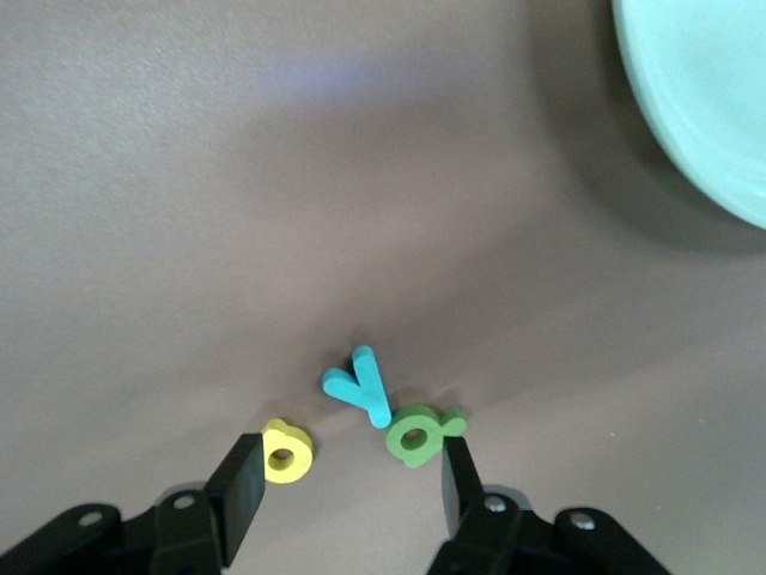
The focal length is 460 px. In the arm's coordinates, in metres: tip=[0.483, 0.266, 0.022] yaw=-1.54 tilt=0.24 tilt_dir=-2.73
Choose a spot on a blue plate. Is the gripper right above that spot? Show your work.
Blue plate: pixel (695, 53)
Going straight down, the gripper lands at: (352, 408)
Error right in the picture ≈ 0.116 m
Error up in the picture ≈ 0.132 m
Picture right, in the arm's axes = (cos(yaw), sin(yaw)) = (cos(-1.54), sin(-1.54)) = (0.031, -1.000)
Picture up, in the arm's axes = (-sin(yaw), cos(yaw)) = (1.000, 0.031)
Move = error right × picture right + error up × picture up = 0.116 × (0.031, -1.000) + 0.132 × (1.000, 0.031) = (0.136, -0.112) m
Target = tip + move = (0.483, 0.266) + (0.136, -0.112) = (0.619, 0.154) m
Distance to move = √(0.136² + (-0.112)²) = 0.176 m
Lined up (within 0.02 m)? 0.176 ≥ 0.02, so no
